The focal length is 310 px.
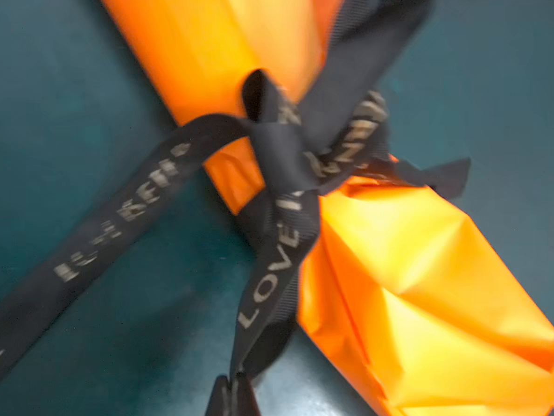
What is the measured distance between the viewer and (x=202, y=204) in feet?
0.590

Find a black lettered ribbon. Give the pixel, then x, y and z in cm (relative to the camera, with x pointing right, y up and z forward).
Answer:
[296,150], at (0.6, 2.0, 12.2)

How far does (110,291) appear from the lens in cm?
14.7

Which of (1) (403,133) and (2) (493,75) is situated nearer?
(1) (403,133)

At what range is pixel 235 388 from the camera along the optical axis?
0.083 m

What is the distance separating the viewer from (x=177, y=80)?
0.163 meters

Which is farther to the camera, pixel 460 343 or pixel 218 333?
pixel 218 333

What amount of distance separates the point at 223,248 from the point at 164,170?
0.179 feet

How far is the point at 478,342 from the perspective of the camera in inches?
5.77

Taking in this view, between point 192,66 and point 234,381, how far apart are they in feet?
0.452

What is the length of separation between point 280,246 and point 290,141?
37 mm

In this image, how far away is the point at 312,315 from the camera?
0.151 m

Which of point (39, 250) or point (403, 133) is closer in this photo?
point (39, 250)

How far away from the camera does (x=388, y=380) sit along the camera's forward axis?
13.5cm

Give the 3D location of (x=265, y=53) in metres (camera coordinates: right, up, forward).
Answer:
(-0.007, 0.071, 0.159)

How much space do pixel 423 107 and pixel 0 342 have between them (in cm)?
31.4

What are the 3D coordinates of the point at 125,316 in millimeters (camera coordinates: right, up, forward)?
(-77, -51, 146)

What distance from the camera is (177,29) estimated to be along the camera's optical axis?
15.5 centimetres
